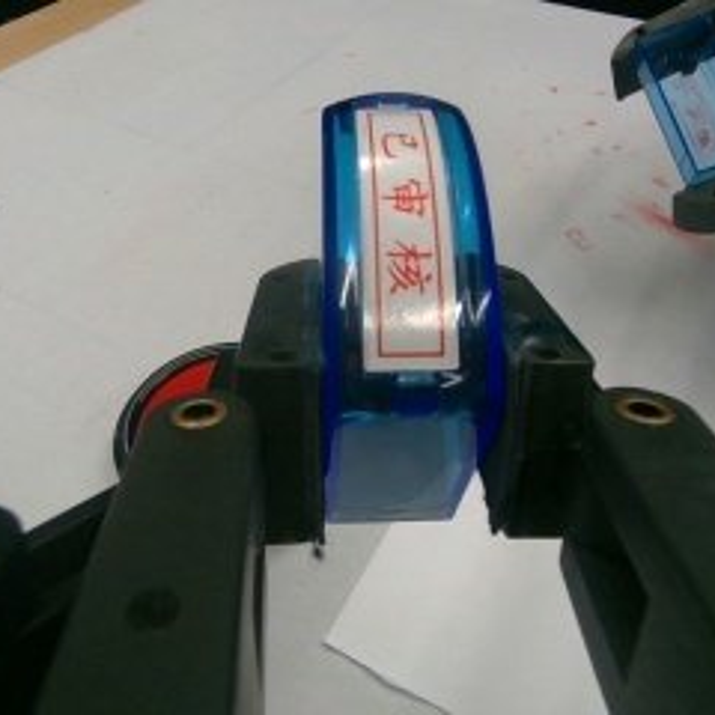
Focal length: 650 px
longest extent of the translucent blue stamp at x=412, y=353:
2.7 in
